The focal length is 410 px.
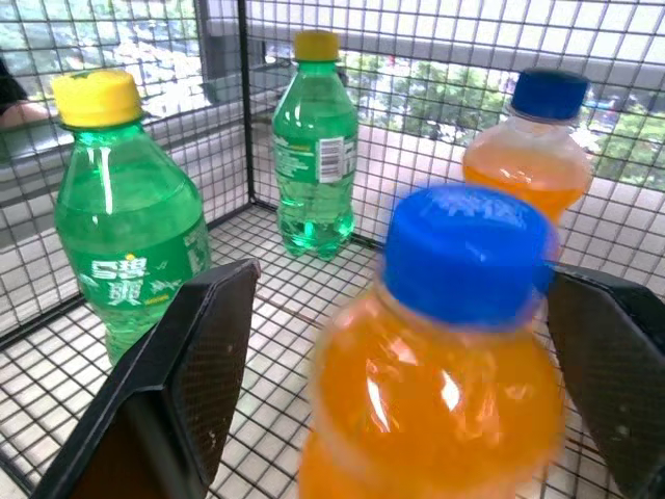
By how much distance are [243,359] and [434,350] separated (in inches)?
1.59

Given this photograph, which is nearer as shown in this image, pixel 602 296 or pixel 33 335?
pixel 602 296

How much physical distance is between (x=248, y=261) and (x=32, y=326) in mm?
266

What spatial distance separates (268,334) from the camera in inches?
11.21

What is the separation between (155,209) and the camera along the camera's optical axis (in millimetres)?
174

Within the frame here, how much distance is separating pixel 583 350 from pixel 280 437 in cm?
18.1

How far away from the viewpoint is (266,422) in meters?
0.230

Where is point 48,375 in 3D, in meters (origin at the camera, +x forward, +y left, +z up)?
(0.249, 0.172, -0.079)

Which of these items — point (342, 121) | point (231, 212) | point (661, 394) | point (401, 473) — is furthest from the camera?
point (231, 212)

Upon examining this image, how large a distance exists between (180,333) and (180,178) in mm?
141

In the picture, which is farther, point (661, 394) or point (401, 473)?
point (401, 473)

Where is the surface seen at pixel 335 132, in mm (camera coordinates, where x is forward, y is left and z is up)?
(292, -6, 83)

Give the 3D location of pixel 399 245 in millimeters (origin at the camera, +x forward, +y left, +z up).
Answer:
(74, -13, 1)

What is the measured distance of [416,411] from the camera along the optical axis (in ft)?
0.255

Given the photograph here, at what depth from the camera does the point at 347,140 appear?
30.5 cm

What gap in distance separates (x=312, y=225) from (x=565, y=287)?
0.257 m

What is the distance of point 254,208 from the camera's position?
1.405 feet

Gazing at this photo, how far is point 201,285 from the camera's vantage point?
0.078 metres

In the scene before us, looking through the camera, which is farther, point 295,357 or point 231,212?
point 231,212

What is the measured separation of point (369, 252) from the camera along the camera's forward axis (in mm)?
368

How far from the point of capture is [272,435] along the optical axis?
0.224 m

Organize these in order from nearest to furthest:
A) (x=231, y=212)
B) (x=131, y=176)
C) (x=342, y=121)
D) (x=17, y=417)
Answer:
(x=131, y=176), (x=17, y=417), (x=342, y=121), (x=231, y=212)

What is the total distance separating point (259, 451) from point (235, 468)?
15 mm
